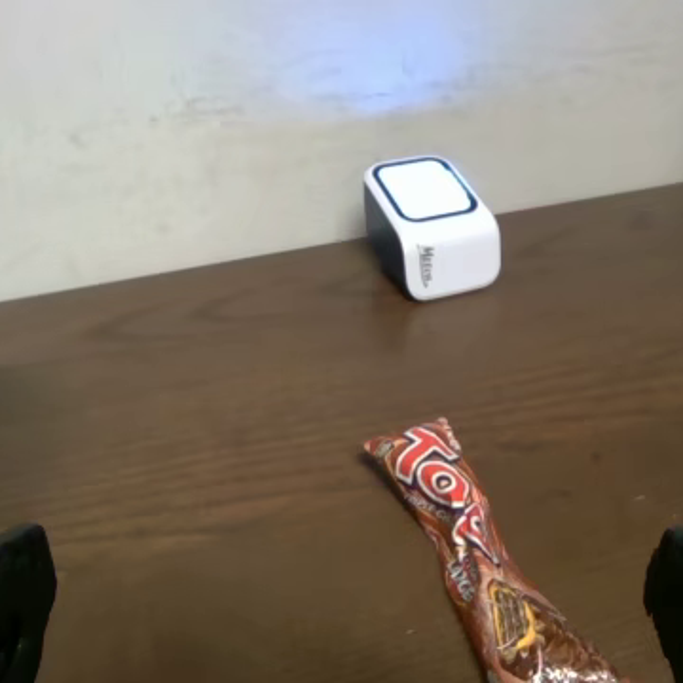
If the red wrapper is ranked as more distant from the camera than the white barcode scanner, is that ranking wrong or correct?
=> wrong
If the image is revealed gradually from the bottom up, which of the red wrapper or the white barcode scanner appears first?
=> the red wrapper
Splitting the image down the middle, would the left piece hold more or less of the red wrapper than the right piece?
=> less
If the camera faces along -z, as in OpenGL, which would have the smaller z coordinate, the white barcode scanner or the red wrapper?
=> the white barcode scanner
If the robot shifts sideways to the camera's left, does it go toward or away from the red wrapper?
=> away from
